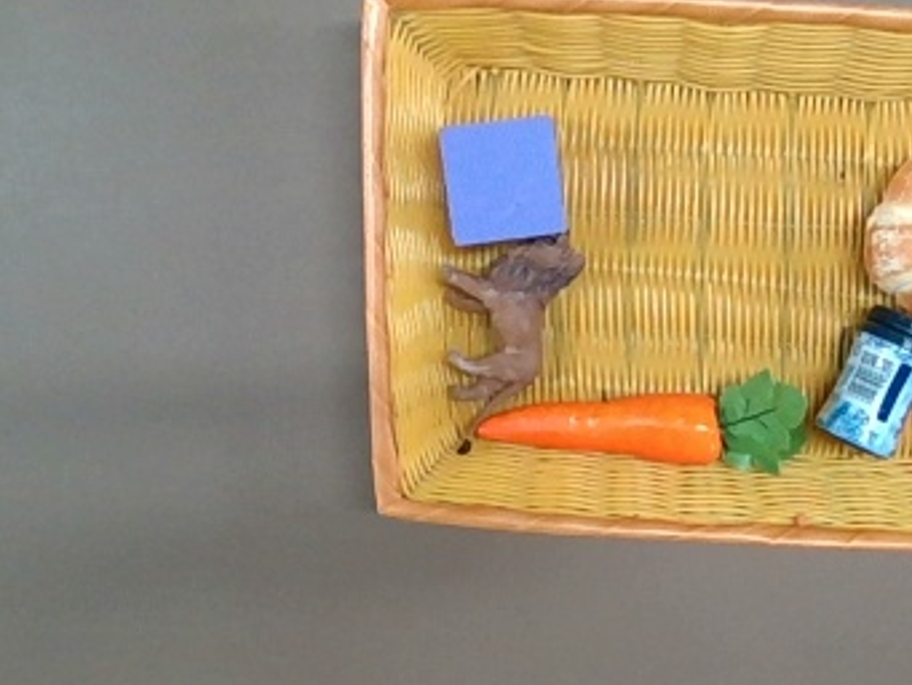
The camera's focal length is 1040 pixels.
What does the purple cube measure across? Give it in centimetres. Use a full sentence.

Measured across, the purple cube comes to 5.8 centimeters.

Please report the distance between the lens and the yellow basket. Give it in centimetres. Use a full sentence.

Along the camera's viewing axis, the yellow basket is 60.0 centimeters out.

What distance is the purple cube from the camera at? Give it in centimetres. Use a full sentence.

The depth at the purple cube is 53.8 centimeters.

